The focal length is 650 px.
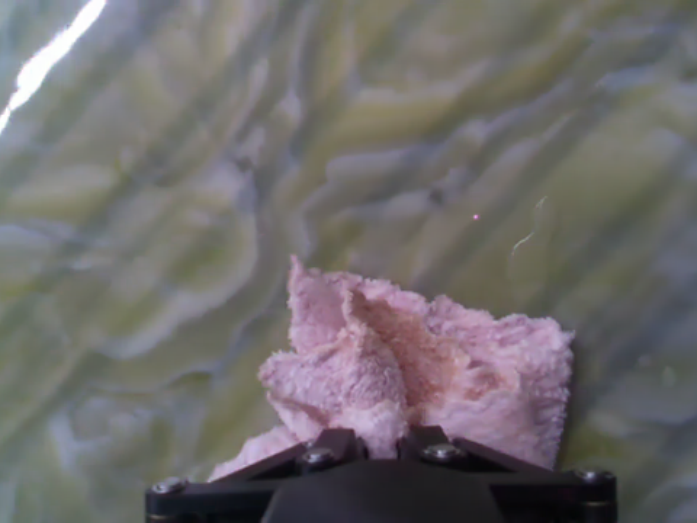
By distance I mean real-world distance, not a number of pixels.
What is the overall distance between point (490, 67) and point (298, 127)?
81mm

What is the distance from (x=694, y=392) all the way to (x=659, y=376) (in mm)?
15

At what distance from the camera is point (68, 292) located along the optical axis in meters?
0.287

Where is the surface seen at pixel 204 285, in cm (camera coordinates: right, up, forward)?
(-6.0, -1.0, 28.0)

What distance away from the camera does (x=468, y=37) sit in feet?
0.856

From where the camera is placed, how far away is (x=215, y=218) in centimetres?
27.8

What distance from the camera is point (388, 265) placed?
27.0 centimetres

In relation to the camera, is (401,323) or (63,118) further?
(63,118)

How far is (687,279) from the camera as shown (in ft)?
0.841

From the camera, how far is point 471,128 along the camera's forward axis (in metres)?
0.263

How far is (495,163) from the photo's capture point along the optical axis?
263 millimetres

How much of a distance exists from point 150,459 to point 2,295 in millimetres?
94

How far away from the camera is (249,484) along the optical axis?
4.73 inches

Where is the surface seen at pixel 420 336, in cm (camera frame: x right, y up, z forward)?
(2.5, -2.6, 22.3)

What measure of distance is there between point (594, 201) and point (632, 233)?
20 mm

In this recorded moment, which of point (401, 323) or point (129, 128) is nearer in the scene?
point (401, 323)

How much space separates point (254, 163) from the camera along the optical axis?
274mm

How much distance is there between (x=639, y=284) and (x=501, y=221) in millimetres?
61

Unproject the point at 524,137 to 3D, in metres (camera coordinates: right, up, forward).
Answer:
(0.071, 0.050, 0.261)

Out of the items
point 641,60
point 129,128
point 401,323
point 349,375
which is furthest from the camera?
point 129,128

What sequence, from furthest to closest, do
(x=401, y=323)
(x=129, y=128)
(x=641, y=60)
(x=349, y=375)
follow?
(x=129, y=128) → (x=641, y=60) → (x=401, y=323) → (x=349, y=375)

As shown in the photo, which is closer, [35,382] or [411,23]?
[411,23]

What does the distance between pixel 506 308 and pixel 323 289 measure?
0.277 ft
